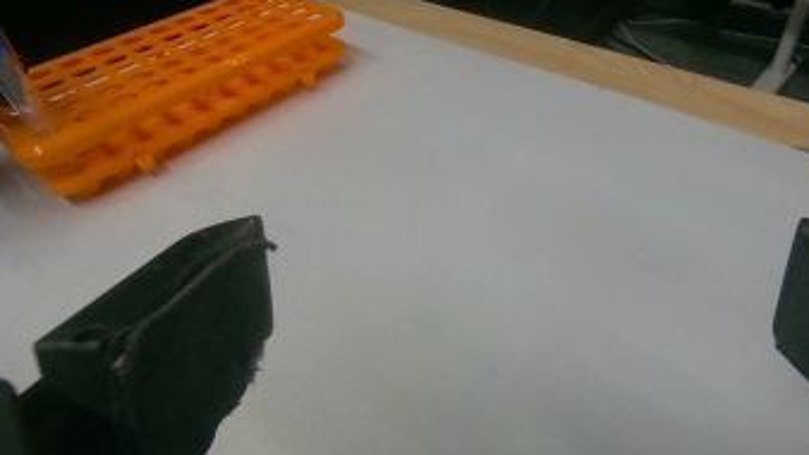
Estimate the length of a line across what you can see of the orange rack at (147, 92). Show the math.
Actual size ≈ 23.6 cm
Edges: (10, 152), (340, 17)
Size in pixels = sqrt((340 - 10)^2 + (152 - 17)^2) = 357 px
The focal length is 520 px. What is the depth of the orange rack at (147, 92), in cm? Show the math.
Depth = focal length * actual size / size in pixels = 520 * 23.6 / 357 = 34.4 cm
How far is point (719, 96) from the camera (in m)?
0.421
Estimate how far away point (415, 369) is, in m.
0.236
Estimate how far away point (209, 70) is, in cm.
36.3
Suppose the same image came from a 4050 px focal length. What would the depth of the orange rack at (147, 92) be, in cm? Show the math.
Depth = focal length * actual size / size in pixels = 4050 * 23.6 / 357 = 267.7 cm
